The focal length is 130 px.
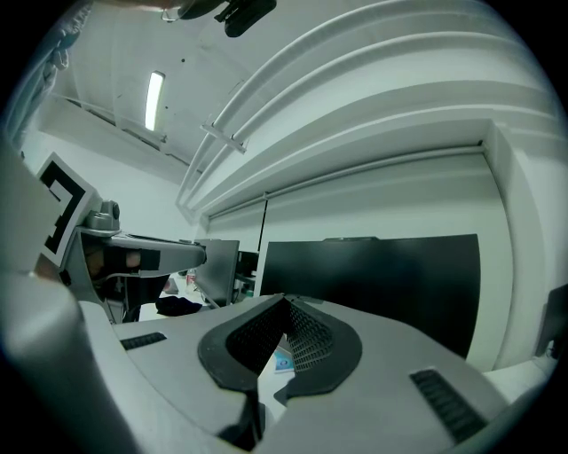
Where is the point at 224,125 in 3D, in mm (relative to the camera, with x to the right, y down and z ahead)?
(-445, -758, 799)

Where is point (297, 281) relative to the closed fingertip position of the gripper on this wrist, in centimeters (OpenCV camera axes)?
(3.8, 8.4, 22.2)

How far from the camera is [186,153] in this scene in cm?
254.4

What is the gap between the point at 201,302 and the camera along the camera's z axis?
0.740m

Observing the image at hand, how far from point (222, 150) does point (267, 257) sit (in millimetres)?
1167

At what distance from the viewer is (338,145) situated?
675 mm

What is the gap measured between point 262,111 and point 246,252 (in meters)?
1.223

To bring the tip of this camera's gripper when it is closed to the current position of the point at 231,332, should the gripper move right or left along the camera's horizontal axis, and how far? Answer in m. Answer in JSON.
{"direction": "left", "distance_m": 0.020}

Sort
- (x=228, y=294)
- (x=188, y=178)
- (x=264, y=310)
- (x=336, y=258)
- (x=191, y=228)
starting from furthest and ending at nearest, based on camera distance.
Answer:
(x=191, y=228) > (x=188, y=178) > (x=228, y=294) > (x=336, y=258) > (x=264, y=310)

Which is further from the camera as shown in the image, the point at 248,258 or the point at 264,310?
the point at 248,258

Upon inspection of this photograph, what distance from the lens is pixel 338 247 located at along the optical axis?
0.942 ft

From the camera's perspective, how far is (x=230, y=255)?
0.537 m

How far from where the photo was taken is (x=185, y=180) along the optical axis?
5.248 feet

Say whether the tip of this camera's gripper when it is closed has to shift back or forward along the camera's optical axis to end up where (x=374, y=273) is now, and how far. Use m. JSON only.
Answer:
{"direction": "forward", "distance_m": 0.115}

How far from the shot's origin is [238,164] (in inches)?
52.63

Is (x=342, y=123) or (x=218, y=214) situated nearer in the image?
(x=342, y=123)

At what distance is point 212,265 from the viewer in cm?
64.1

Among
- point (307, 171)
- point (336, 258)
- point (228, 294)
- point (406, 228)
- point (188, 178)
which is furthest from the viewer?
point (188, 178)

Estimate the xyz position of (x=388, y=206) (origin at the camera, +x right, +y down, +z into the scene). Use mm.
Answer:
(554, -119, 617)

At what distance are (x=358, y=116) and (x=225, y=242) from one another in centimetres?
104.0

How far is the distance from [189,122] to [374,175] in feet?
9.730

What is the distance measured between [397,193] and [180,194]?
2.961 metres

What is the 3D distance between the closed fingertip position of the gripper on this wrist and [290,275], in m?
0.254

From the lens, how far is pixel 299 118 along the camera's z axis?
83.5 cm

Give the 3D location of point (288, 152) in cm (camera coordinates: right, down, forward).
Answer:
(2.8, -61.9, 100.5)

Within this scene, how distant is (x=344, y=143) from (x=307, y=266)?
72.1 centimetres
